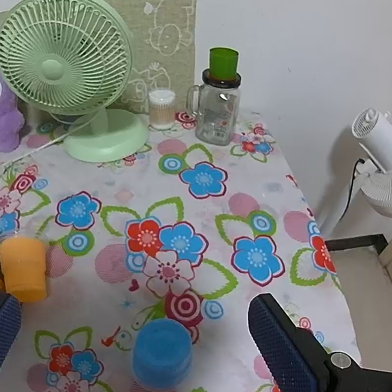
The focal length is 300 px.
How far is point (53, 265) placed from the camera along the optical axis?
0.386 m

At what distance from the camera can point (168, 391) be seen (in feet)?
0.946

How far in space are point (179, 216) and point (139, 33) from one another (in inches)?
14.98

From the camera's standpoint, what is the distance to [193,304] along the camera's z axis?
1.212 ft

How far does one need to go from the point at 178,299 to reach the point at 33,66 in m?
0.381

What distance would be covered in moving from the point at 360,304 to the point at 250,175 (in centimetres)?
101.8

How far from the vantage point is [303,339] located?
8.5 centimetres

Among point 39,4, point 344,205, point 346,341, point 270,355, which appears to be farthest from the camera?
point 344,205

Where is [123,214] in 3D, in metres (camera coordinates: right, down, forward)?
(-0.113, 0.029, 0.461)

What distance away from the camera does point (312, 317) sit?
1.206 ft

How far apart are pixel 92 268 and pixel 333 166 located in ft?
2.667

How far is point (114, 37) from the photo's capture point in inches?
14.15

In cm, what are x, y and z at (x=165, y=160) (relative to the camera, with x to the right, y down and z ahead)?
(-5.6, -6.5, 56.1)

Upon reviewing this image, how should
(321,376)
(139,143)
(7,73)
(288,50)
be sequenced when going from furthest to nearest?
(288,50), (139,143), (7,73), (321,376)

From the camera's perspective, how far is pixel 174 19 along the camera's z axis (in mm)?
539

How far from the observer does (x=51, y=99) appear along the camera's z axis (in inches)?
16.01

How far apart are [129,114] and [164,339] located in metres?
0.499

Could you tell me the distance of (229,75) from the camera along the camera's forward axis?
0.511m

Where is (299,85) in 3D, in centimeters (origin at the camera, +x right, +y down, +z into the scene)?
(26.9, -27.3, 69.4)

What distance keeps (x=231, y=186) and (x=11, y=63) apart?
0.412 metres

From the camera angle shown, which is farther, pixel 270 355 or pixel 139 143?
pixel 139 143

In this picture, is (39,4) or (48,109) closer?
(39,4)

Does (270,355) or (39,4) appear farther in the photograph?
(39,4)
